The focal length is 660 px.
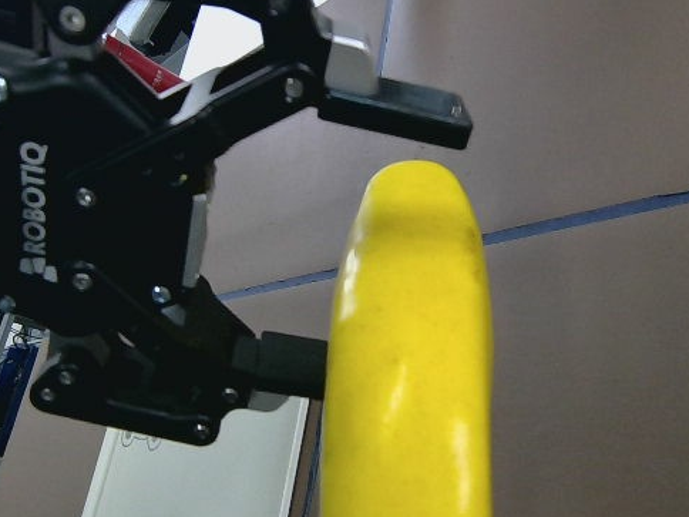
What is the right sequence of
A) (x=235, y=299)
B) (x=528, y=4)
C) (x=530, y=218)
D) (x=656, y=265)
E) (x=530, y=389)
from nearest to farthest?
(x=656, y=265), (x=530, y=389), (x=530, y=218), (x=528, y=4), (x=235, y=299)

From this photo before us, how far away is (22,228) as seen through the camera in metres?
0.15

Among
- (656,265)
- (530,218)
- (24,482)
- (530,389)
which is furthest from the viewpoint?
(24,482)

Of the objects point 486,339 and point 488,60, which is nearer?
point 486,339

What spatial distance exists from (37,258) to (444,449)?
0.10 meters

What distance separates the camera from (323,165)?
2.346 feet

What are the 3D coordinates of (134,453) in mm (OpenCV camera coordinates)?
(-250, 232, 783)

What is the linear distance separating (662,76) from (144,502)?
65.0 centimetres

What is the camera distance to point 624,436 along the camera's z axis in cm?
38.1

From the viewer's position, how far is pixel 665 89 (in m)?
0.44

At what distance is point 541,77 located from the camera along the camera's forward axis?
1.732 feet

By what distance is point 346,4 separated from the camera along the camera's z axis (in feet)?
2.65

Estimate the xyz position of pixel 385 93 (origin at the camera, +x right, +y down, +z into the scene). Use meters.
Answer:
(0.010, -0.039, 0.154)

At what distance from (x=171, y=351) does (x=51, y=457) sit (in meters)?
0.90

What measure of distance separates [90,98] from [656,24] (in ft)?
1.46

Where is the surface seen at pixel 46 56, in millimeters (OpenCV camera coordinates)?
(-65, -44, 142)

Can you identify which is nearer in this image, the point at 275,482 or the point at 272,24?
the point at 272,24

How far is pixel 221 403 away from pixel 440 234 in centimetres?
8.4

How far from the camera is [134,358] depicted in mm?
192

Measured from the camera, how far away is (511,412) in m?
0.44

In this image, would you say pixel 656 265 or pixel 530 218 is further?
pixel 530 218

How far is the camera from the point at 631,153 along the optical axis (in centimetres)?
44.4

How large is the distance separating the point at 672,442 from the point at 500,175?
0.777ft
